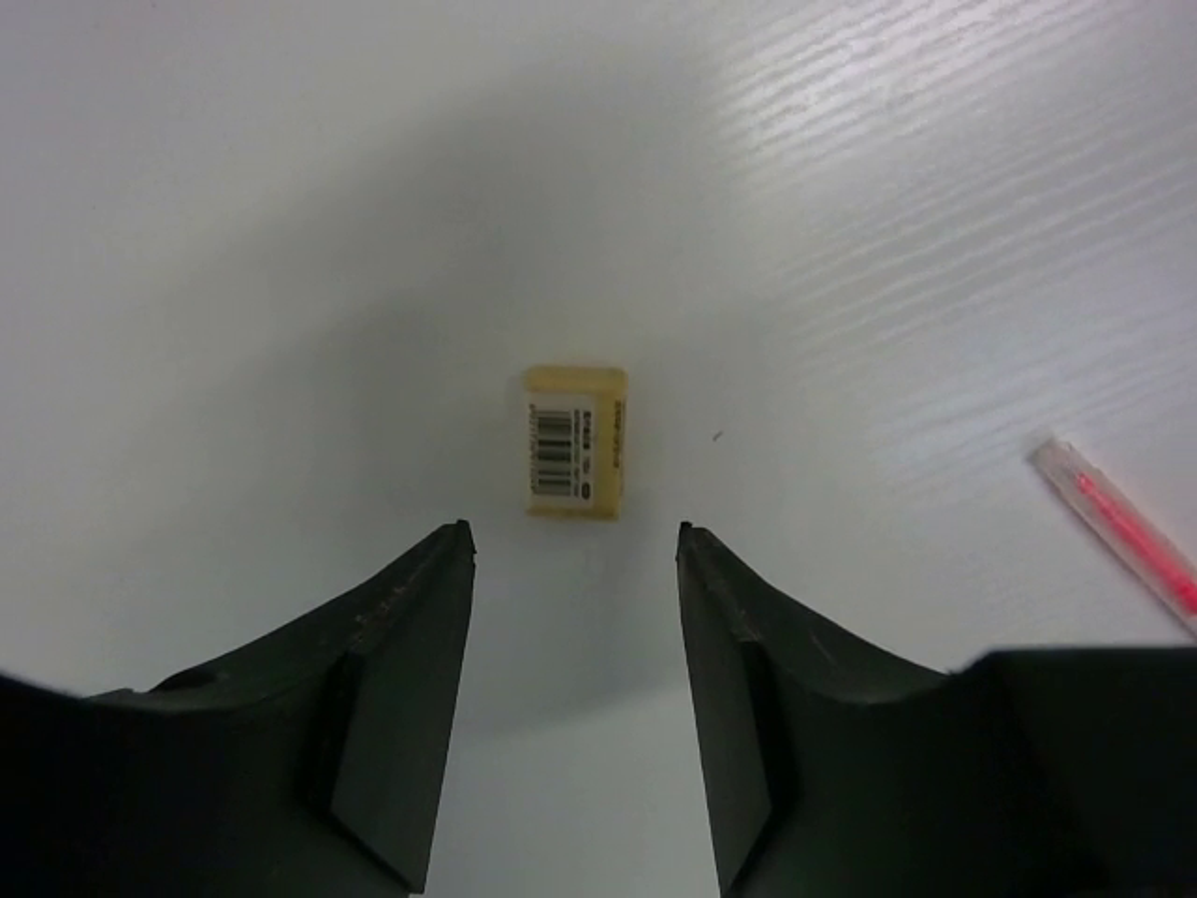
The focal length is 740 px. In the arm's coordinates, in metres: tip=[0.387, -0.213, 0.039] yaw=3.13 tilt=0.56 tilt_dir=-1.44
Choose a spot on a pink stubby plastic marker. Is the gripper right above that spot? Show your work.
Pink stubby plastic marker: pixel (1145, 550)
Going straight down, the gripper lands at: (582, 505)
Gap right in the picture ~ 0.131 m
Gap up in the picture ~ -0.011 m
Picture right, in the arm's axes = (cos(yaw), sin(yaw)) = (cos(3.13), sin(3.13)) = (-1.000, 0.012)
Picture up, in the arm's axes = (-sin(yaw), cos(yaw)) = (-0.012, -1.000)
Move = gap right * picture right + gap up * picture up = 0.131 * (-1.000, 0.012) + (-0.011) * (-0.012, -1.000) = (-0.131, 0.013) m
Target = tip + move = (0.387, -0.213) + (-0.131, 0.013) = (0.256, -0.200) m
Length of the move = sqrt((-0.131)**2 + 0.013**2) = 0.132 m
Lined up (within 0.02 m)? 0.132 >= 0.02, so no
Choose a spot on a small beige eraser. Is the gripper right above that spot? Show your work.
Small beige eraser: pixel (575, 403)
Going straight down, the gripper lands at: (582, 505)
Gap right in the picture ~ 0.000 m
Gap up in the picture ~ 0.024 m
Picture right, in the arm's axes = (cos(yaw), sin(yaw)) = (cos(3.13), sin(3.13)) = (-1.000, 0.012)
Picture up, in the arm's axes = (-sin(yaw), cos(yaw)) = (-0.012, -1.000)
Move = gap right * picture right + gap up * picture up = 0.000 * (-1.000, 0.012) + 0.024 * (-0.012, -1.000) = (0.000, -0.024) m
Target = tip + move = (0.387, -0.213) + (0.000, -0.024) = (0.387, -0.237) m
Length of the move = sqrt(0.000**2 + (-0.024)**2) = 0.024 m
Lined up (within 0.02 m)? 0.024 >= 0.02, so no
